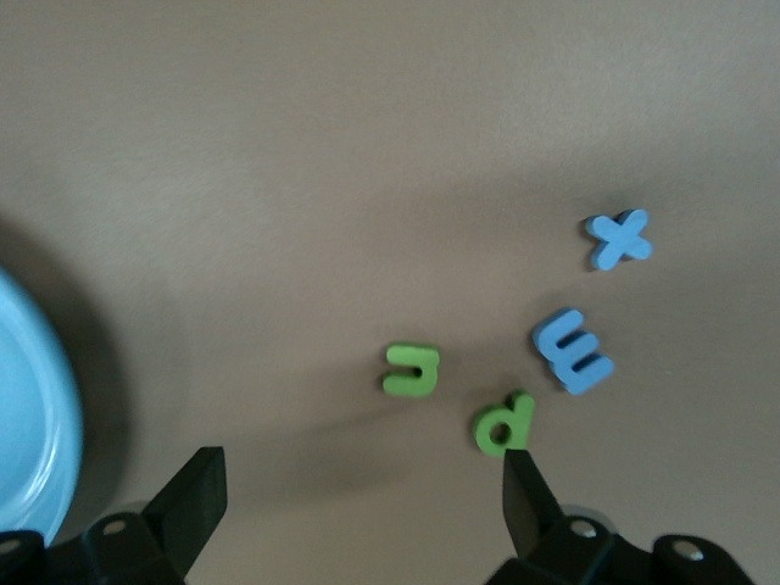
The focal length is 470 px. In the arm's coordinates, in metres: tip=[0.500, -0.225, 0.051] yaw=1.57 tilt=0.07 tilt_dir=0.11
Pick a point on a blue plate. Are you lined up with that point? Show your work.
Blue plate: pixel (42, 432)
Spot straight below the gripper: (371, 408)
Gap right in the picture ≈ -0.153 m
Gap up in the picture ≈ -0.006 m
Picture right, in the arm's axes = (cos(yaw), sin(yaw)) = (cos(1.57), sin(1.57)) = (0.001, 1.000)
Picture up, in the arm's axes = (-sin(yaw), cos(yaw)) = (-1.000, 0.001)
Move = gap right · picture right + gap up · picture up = -0.153 · (0.001, 1.000) + (-0.006) · (-1.000, 0.001) = (0.006, -0.153) m
Target = tip + move = (0.500, -0.225) + (0.006, -0.153) = (0.506, -0.378) m
Distance to move = √(0.006² + (-0.153)²) = 0.153 m
Lined up (within 0.02 m)? 0.153 ≥ 0.02, so no
